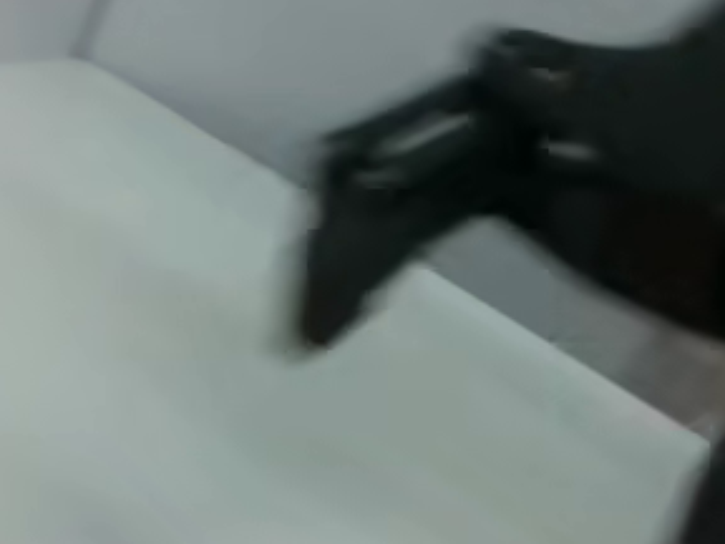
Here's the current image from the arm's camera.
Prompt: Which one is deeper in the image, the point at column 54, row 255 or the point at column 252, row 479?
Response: the point at column 54, row 255

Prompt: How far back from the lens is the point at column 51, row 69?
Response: 80.6 centimeters

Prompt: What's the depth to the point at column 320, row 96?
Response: 85.2 centimeters

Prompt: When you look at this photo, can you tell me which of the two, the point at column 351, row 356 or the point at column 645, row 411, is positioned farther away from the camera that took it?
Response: the point at column 645, row 411

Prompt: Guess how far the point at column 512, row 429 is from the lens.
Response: 67.4 centimeters

